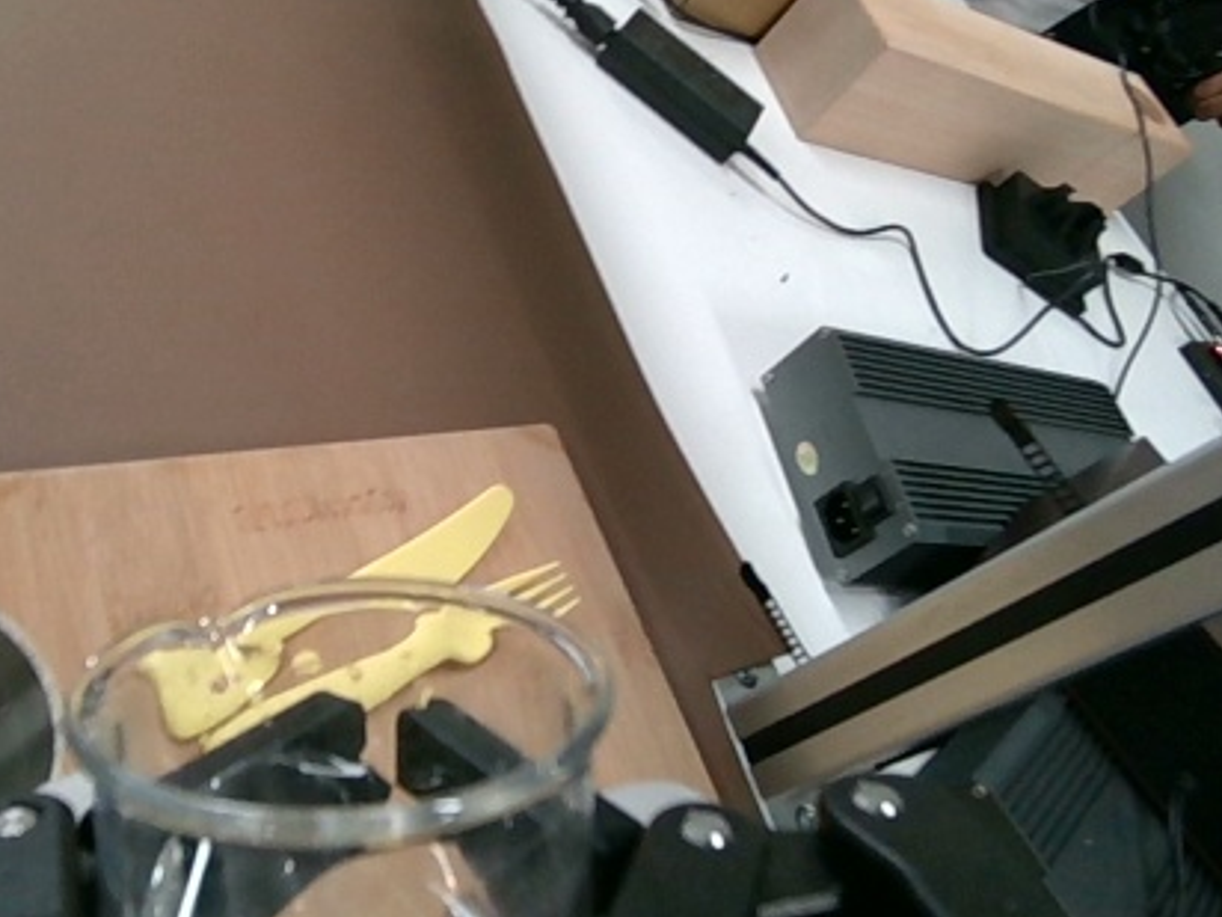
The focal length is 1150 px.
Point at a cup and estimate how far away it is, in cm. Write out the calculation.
Position in the image: (348, 856)
Edges: (96, 796), (591, 796)
Apparent span = 591 - 96 = 495 px
Physical span: about 4.6 cm
Depth = focal length * physical span / apparent span = 1150 * 4.6 / 495 = 10.7 cm
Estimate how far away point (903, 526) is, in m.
0.52
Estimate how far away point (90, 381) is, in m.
0.42
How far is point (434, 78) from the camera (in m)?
0.63
